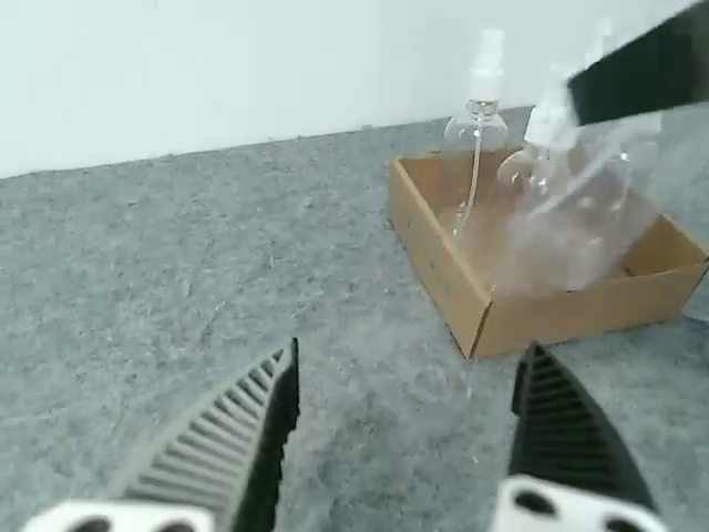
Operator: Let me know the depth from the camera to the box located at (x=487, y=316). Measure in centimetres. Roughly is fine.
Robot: 24 centimetres
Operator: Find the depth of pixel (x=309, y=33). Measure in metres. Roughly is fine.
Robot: 0.40 metres
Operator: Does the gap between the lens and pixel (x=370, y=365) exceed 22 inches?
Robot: no
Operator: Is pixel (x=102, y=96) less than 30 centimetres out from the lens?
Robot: no
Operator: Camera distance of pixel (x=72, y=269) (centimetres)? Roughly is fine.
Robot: 31 centimetres
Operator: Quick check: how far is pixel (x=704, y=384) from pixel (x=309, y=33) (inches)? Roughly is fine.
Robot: 14 inches
